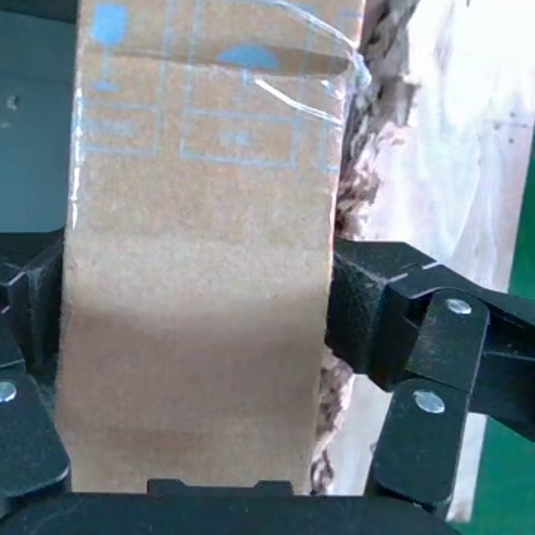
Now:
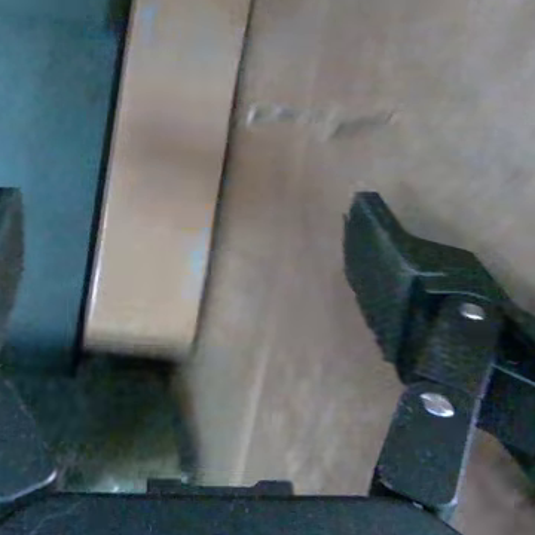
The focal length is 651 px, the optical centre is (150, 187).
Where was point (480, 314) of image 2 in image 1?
on the gripper
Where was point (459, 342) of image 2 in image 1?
on the gripper
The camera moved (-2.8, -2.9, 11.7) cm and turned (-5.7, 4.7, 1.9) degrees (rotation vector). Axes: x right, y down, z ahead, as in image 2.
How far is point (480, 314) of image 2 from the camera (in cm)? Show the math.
In image 1: it moves with the camera, so can't triangulate
Depth by eye ≈ 10.6 cm
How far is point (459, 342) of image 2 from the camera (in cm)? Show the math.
In image 1: it moves with the camera, so can't triangulate
Depth by eye ≈ 10.0 cm
